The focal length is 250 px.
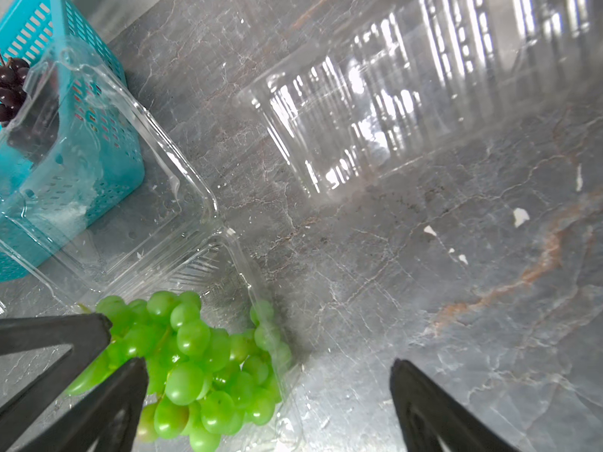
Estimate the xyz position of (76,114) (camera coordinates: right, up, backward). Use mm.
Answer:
(-181, 84, -184)

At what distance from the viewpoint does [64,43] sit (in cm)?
20.0

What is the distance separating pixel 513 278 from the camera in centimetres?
16.9

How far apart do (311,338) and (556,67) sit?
9.18 inches

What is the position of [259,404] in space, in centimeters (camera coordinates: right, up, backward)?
(-2.5, -9.7, -14.5)

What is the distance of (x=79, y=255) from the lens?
1.002 ft

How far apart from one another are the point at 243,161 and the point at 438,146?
164 mm

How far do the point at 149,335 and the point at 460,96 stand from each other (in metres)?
0.255

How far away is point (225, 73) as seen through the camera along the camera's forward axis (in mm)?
273

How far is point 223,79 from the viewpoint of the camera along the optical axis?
27.3cm

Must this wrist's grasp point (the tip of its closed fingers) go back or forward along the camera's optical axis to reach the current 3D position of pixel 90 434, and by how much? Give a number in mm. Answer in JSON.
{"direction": "back", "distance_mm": 42}

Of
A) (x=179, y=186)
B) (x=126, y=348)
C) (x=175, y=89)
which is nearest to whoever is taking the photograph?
(x=126, y=348)

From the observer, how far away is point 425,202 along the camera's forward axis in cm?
19.1

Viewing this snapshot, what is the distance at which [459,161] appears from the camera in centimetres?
18.9

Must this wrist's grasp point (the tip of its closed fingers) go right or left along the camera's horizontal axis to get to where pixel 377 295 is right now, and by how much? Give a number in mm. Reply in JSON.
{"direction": "right", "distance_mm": 64}

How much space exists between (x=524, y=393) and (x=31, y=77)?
533 millimetres

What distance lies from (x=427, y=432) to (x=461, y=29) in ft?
0.793

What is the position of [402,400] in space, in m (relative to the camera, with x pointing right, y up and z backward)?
(0.035, -0.058, -0.094)

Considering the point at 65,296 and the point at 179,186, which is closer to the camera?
the point at 179,186

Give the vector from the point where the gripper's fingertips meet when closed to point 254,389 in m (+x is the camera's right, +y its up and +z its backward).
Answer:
(-0.018, -0.040, -0.054)

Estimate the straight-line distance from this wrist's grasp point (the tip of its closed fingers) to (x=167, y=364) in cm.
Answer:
8.2

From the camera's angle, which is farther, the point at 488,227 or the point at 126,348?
the point at 488,227

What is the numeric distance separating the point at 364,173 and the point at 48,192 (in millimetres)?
281

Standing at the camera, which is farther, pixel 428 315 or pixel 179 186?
pixel 179 186

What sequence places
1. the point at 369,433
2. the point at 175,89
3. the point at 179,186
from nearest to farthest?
the point at 369,433 → the point at 179,186 → the point at 175,89

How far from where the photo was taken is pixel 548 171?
0.569ft

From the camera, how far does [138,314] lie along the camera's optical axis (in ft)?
0.485
